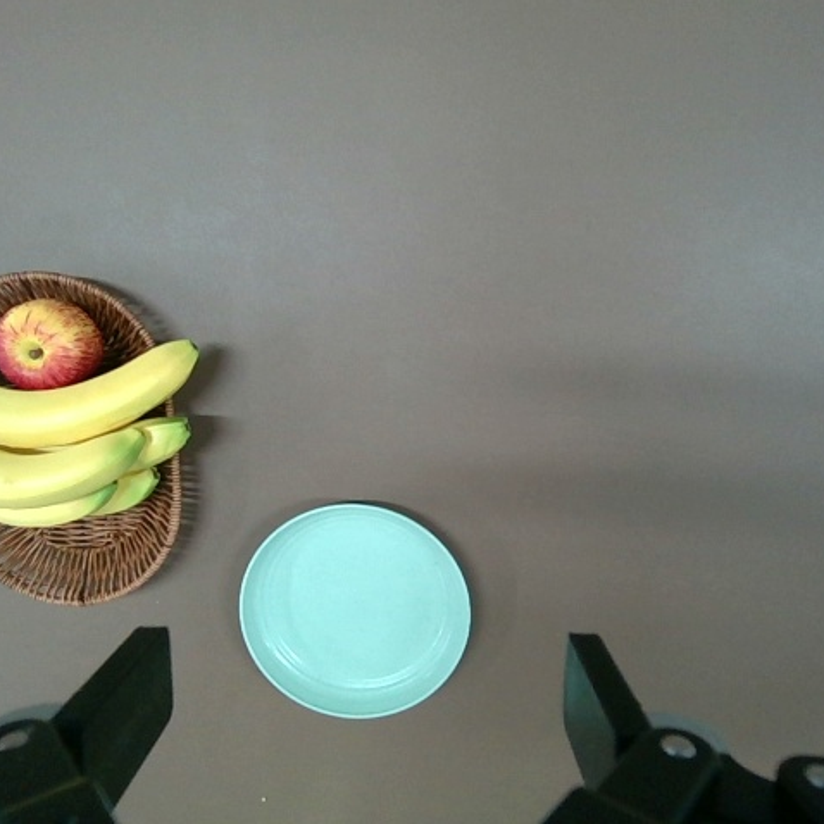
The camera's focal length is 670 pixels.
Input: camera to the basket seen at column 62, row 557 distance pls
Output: 583 mm
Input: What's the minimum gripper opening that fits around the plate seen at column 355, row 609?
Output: 202 mm
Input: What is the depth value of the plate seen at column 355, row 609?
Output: 592 mm
